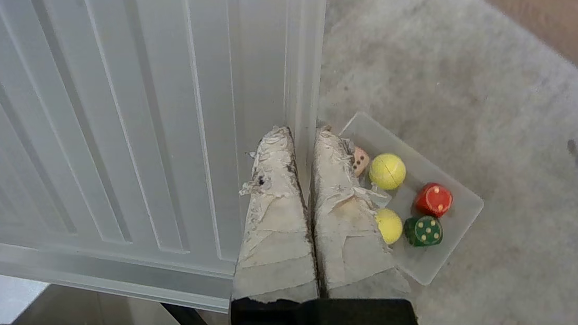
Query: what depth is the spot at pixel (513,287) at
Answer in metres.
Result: 0.610 metres.
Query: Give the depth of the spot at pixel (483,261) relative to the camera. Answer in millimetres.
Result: 618 millimetres.
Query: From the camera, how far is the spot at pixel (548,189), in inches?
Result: 25.8 inches.
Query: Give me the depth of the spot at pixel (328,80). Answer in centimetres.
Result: 70.1 centimetres.
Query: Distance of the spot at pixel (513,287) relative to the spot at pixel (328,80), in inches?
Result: 20.0 inches.
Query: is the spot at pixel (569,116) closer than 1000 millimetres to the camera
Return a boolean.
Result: True
